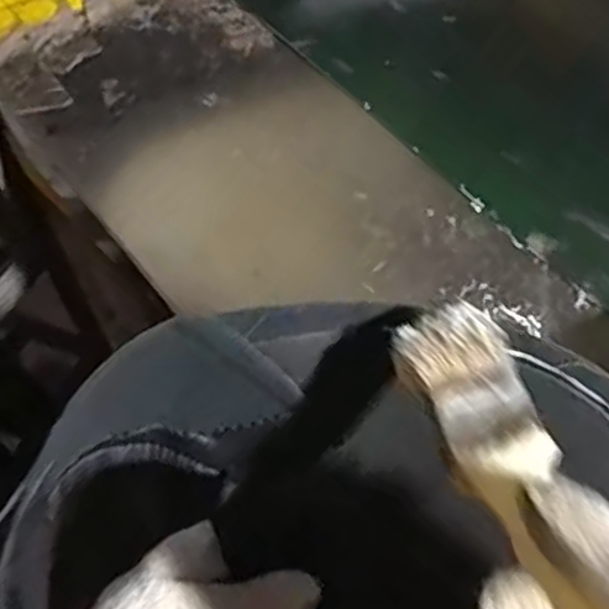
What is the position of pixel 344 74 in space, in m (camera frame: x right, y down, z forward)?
(0.036, -0.205, 0.678)

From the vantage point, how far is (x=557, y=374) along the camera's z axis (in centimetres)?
32.0

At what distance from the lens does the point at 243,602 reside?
1.174 feet

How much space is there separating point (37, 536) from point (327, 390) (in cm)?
13.3

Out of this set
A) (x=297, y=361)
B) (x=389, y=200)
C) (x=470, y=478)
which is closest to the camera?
(x=470, y=478)

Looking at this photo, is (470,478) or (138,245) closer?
(470,478)

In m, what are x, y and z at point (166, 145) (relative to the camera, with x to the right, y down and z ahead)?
(-0.104, -0.123, 0.599)

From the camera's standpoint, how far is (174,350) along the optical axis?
1.033 ft

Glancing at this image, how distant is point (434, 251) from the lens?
537mm

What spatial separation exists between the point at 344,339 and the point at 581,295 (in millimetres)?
254

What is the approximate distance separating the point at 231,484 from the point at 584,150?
42.8 centimetres

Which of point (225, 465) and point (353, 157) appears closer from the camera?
point (225, 465)

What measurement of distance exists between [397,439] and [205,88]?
0.377 metres

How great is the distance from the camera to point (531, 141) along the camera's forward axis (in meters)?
0.624

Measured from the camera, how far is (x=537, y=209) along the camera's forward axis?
0.590m

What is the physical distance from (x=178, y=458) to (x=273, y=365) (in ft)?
0.212

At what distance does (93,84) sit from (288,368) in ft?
1.298

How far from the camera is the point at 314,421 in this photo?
0.337m

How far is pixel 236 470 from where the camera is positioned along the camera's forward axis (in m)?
0.351

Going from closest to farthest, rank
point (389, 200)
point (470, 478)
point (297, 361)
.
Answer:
point (470, 478), point (297, 361), point (389, 200)

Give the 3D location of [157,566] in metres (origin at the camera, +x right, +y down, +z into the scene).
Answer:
(-0.062, 0.113, 0.359)

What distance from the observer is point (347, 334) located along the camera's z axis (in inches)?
12.97
